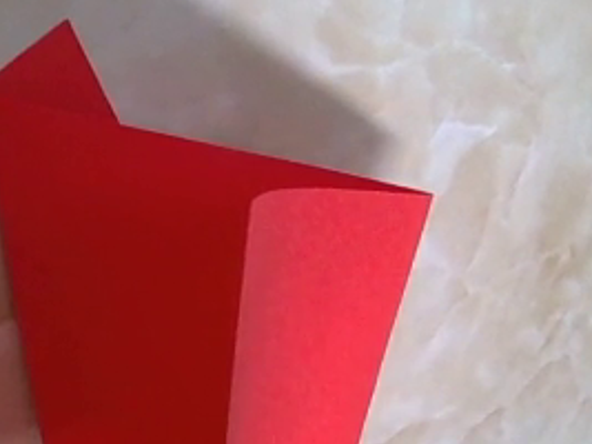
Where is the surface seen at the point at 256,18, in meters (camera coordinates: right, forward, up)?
(-0.006, 0.123, 0.028)

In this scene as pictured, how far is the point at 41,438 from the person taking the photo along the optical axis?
11.2 centimetres

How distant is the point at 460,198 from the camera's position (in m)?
0.178

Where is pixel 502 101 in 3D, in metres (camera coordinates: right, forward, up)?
(0.040, 0.180, 0.023)

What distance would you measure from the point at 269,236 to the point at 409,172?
6.7cm

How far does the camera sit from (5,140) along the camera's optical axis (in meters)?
0.094

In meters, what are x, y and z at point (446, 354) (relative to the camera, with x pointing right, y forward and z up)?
(0.033, 0.192, -0.029)

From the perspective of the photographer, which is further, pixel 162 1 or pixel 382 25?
pixel 382 25

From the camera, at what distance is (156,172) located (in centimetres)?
9.1

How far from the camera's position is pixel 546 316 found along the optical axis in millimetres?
226

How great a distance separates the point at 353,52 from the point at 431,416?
90 mm

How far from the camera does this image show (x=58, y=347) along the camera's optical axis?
10.0cm

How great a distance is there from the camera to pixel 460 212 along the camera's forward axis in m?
0.179

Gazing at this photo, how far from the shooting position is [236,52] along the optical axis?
0.122 meters

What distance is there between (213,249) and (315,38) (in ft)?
0.172

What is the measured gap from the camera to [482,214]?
0.611 feet

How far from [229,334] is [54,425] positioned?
30mm

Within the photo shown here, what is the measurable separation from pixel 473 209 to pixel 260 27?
0.249 feet

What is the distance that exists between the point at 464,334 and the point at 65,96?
12.0cm

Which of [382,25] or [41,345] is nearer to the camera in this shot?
[41,345]
